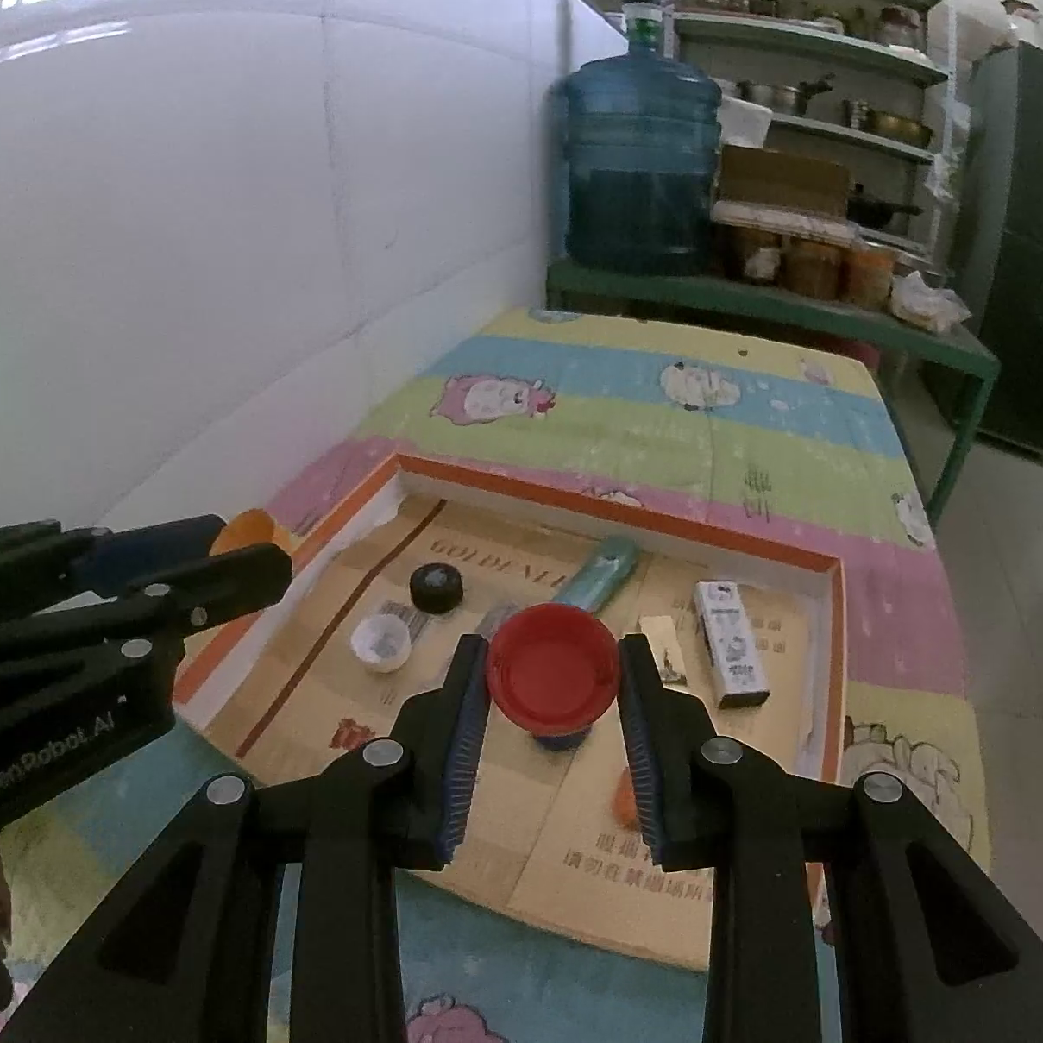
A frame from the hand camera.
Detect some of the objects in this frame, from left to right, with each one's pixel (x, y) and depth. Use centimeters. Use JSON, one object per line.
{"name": "white round cap", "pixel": [382, 642], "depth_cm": 25.9}
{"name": "black round cap", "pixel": [436, 588], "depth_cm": 28.0}
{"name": "blue water jug", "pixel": [642, 128], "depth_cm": 68.4}
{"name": "small white box", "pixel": [739, 675], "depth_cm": 24.0}
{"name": "small white box", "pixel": [743, 123], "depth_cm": 89.7}
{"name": "brown cardboard box", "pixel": [751, 176], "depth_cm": 76.4}

